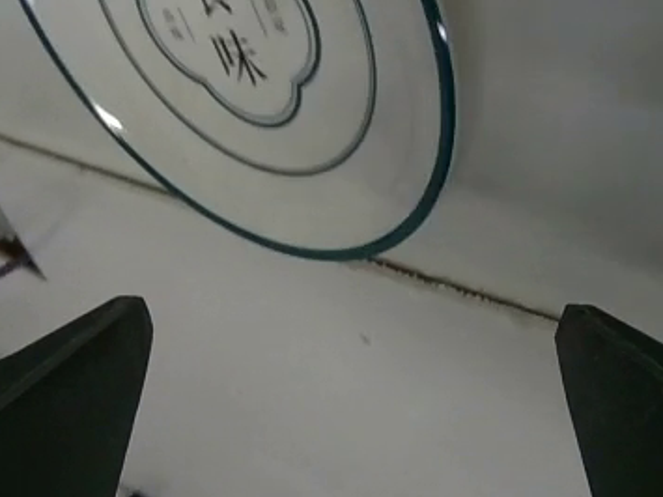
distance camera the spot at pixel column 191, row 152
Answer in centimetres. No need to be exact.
30 cm
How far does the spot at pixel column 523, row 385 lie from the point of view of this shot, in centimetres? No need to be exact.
27 cm
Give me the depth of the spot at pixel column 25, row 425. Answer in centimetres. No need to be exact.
10 cm
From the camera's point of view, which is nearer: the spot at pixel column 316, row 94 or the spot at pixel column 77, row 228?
the spot at pixel column 316, row 94
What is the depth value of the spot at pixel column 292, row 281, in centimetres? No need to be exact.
32 cm
